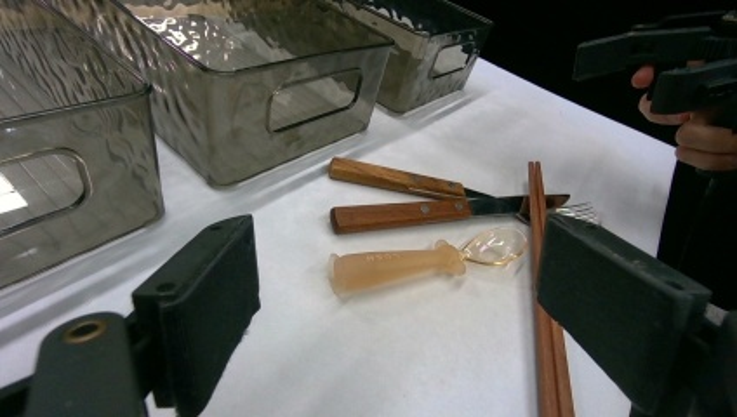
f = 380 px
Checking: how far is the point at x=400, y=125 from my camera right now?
0.348 meters
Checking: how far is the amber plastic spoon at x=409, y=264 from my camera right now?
0.211 meters
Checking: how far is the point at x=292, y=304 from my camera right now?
0.187 meters
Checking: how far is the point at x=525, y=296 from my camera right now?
0.231 meters
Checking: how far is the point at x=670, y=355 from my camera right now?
0.062 meters
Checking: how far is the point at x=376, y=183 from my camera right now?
0.267 meters
